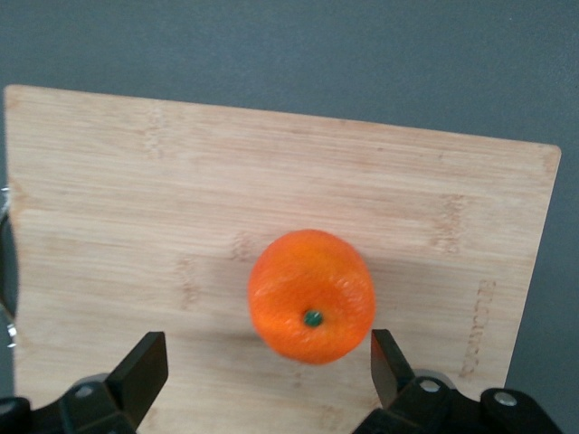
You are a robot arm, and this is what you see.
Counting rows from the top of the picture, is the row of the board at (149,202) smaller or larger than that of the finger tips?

smaller

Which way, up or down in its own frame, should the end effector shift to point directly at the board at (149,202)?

up

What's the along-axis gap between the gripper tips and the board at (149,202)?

about 0.058 meters

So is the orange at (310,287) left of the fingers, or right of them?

right

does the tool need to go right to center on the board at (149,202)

no

